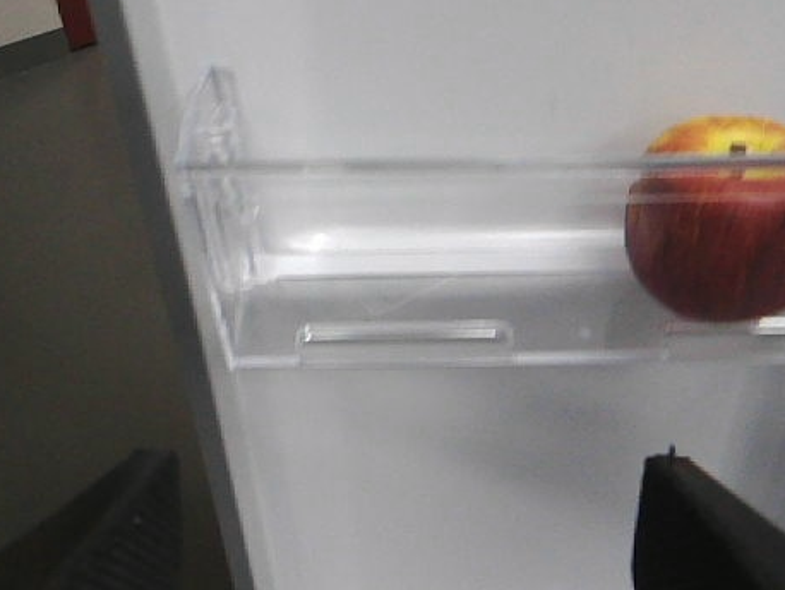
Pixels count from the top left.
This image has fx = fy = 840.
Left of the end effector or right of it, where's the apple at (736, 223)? right
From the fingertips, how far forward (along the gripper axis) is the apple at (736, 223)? 17.4 centimeters
